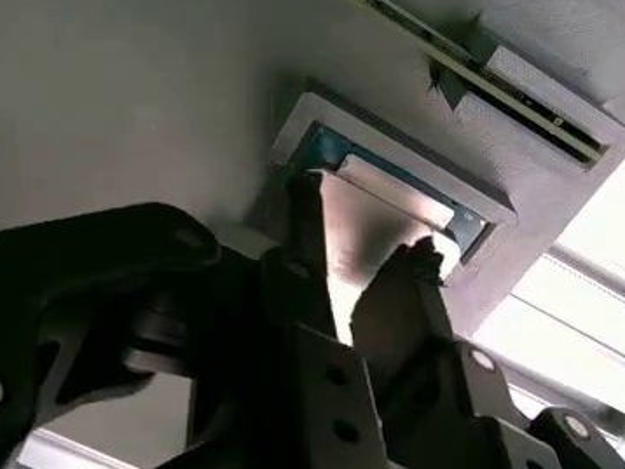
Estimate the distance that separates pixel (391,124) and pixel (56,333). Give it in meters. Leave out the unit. 0.099
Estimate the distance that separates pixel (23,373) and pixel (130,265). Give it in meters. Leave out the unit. 0.028
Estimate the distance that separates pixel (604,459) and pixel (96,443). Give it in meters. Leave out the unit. 0.159
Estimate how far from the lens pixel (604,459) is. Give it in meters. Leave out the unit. 0.106
